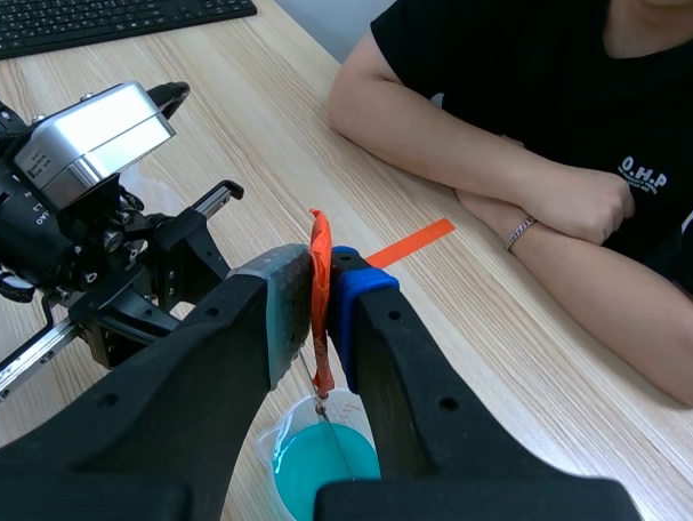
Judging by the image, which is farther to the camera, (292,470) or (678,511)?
(678,511)

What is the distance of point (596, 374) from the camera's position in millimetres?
430

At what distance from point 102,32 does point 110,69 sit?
7.2 centimetres

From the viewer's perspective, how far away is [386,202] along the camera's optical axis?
1.732 feet

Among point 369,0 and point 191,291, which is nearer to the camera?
point 191,291

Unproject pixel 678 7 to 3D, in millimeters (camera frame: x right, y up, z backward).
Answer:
(282, 215, -363)

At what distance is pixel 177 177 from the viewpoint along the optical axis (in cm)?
51.8

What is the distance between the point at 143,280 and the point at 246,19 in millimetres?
638

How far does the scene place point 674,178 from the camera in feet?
1.379

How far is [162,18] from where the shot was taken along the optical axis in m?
0.671

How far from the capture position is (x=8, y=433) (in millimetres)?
353

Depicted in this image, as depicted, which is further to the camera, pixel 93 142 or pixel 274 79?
pixel 274 79

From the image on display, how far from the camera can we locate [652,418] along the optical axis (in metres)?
0.411

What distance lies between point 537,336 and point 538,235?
0.104 m

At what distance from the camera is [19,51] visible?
60.0 cm

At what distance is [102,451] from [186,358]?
0.064 ft

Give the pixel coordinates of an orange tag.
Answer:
(320, 232)

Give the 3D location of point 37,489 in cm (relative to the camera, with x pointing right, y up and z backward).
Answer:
(-3.1, -2.3, -4.6)
